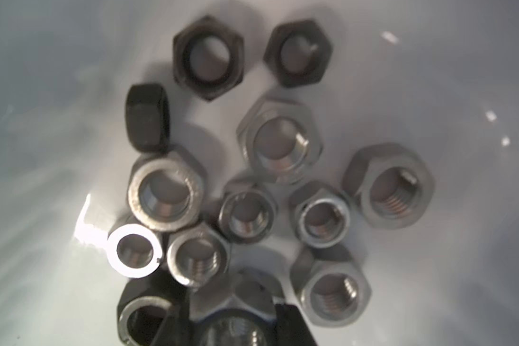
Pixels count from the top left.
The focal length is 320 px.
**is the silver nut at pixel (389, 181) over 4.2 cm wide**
no

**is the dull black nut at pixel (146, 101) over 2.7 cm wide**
no

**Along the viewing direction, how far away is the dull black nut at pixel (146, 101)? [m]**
0.091 m

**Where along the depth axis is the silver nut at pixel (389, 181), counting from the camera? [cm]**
11.0 cm

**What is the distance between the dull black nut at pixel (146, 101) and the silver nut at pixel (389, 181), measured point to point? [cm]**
8.5 cm

